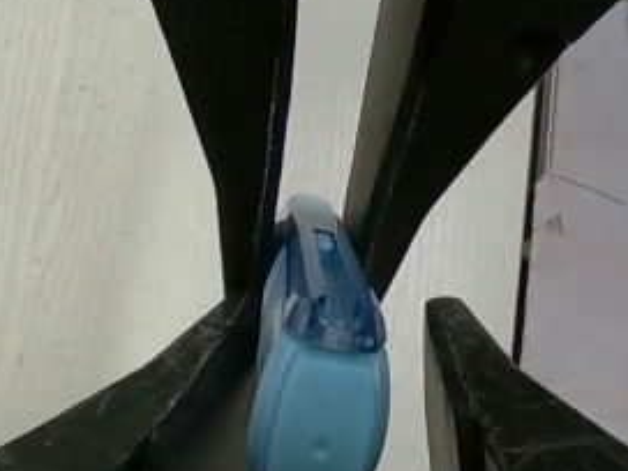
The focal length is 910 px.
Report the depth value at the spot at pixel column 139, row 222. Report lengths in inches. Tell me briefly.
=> I'd say 14.4 inches.
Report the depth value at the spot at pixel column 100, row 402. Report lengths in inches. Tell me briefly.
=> I'd say 3.9 inches.
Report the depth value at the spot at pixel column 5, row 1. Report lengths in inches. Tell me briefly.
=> I'd say 14.4 inches.
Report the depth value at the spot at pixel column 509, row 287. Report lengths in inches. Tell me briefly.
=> I'd say 15.3 inches.
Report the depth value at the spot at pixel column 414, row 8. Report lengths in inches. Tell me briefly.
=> I'd say 4.7 inches.
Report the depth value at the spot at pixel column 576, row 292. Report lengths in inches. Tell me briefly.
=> I'd say 15.5 inches.
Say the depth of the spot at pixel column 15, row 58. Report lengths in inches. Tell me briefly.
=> Around 14.4 inches.
